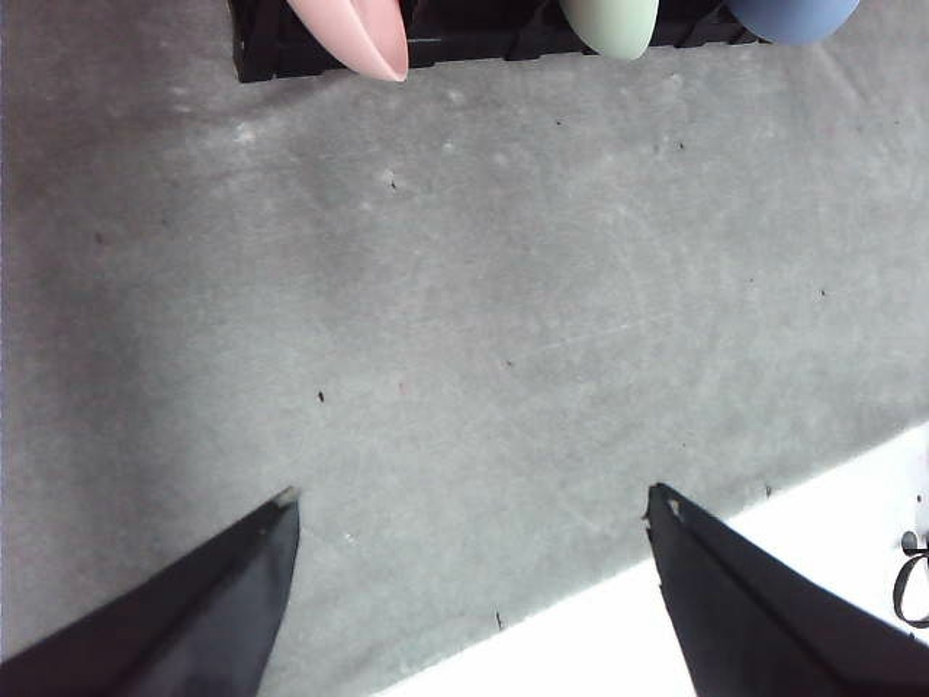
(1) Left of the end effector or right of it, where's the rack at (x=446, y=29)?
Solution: Left
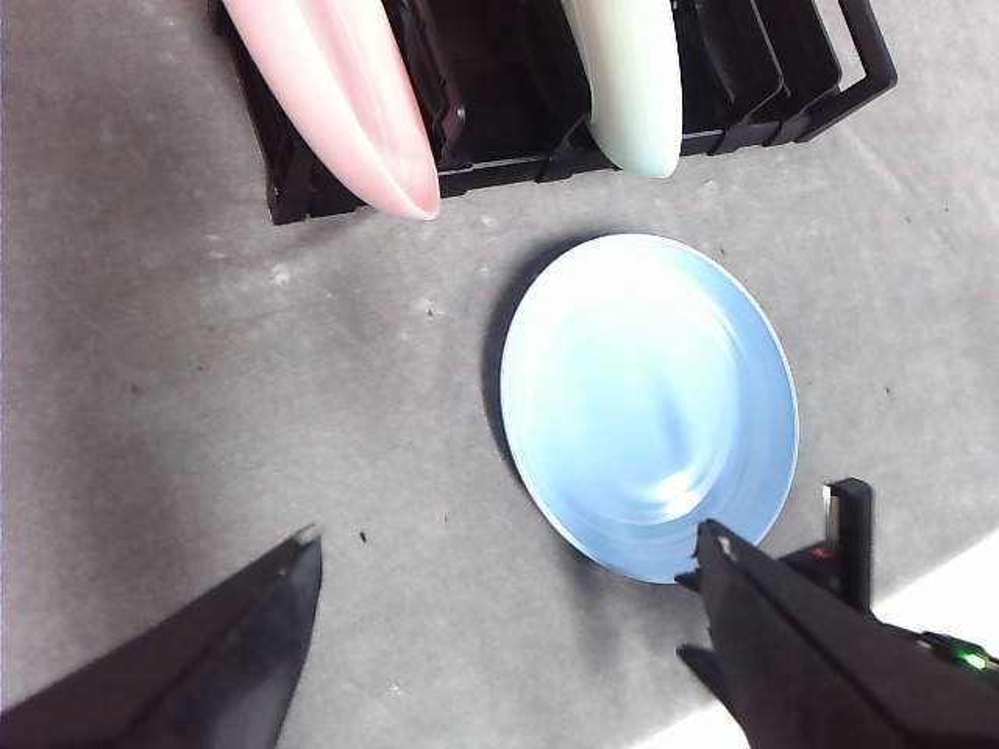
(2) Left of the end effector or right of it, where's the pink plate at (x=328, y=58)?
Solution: Left
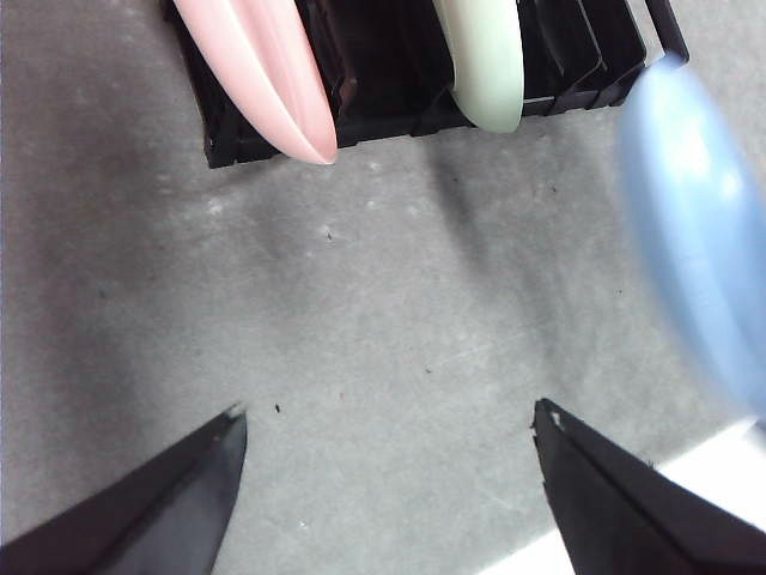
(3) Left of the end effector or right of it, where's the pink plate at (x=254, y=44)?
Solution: Left
